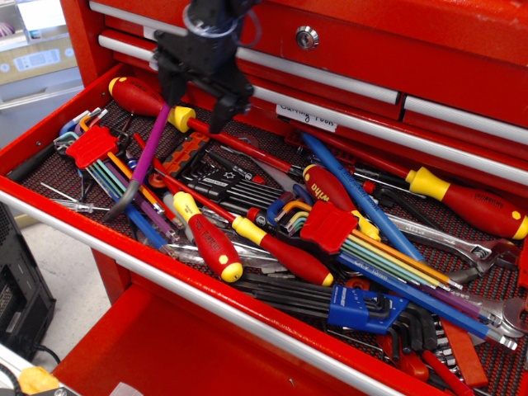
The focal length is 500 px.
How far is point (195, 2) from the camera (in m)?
0.368
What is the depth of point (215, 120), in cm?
45.0
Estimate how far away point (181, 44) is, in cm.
42.9
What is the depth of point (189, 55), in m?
0.411
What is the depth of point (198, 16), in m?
0.376
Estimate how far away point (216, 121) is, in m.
0.450
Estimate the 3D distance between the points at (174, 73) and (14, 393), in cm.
28.2
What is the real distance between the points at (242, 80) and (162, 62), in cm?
7.3
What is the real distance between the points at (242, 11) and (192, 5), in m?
0.037
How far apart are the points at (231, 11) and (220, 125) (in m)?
0.113
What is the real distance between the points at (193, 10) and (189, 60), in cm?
5.0
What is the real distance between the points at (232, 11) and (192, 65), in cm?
7.0
